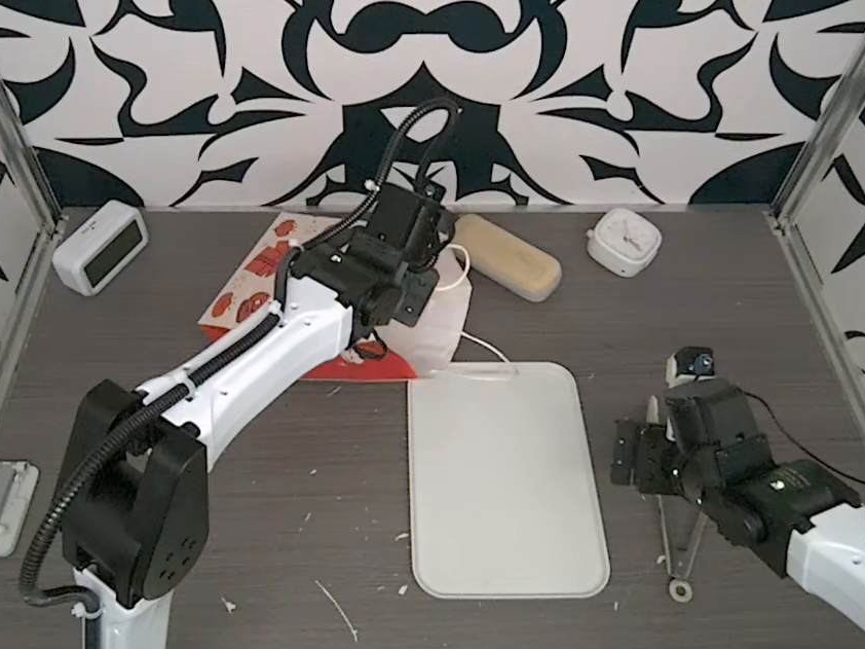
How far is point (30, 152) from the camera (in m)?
1.18
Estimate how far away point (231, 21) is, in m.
1.04
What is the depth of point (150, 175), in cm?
122.3
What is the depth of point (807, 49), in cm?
105.9
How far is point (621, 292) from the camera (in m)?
1.14
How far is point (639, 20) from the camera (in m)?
1.03
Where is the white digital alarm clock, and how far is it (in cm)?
(107, 244), 109.5 cm
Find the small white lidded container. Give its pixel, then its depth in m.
(625, 242), 1.148 m
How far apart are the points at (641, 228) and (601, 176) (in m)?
0.12
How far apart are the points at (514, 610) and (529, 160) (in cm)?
66.6
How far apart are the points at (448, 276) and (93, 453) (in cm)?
44.0
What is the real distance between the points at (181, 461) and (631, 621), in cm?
59.3
